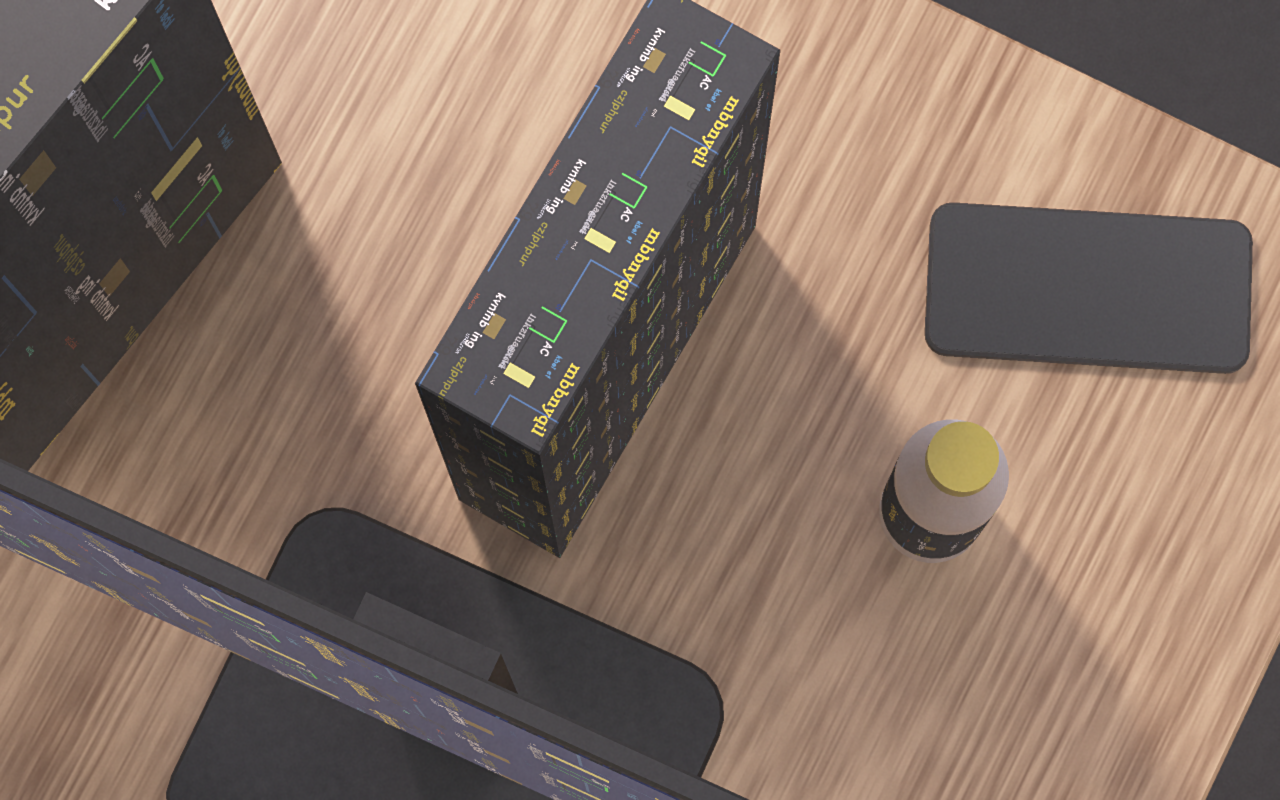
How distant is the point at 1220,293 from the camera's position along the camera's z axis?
1.43 meters

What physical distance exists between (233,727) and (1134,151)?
1.648 ft

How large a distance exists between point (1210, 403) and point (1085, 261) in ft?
0.29

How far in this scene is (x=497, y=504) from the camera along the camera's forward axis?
135.3 cm

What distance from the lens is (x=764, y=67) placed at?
1.17m

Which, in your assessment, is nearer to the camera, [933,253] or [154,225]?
[154,225]

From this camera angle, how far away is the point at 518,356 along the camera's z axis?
1.15 meters

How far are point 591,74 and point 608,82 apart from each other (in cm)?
29.0

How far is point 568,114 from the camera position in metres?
1.46

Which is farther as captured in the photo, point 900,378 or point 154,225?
point 900,378

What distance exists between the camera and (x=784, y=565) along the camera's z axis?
1.41 meters

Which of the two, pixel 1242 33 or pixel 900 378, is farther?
pixel 1242 33

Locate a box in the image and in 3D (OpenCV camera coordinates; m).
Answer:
(604, 272), at (-0.013, -0.048, 1.156)

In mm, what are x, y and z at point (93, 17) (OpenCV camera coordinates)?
(-207, -145, 1154)

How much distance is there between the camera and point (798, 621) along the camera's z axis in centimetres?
140.8

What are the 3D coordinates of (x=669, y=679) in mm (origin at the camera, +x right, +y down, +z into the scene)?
(13, 128, 1393)

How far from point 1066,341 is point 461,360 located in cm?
38.3

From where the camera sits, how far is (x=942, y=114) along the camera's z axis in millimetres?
1455
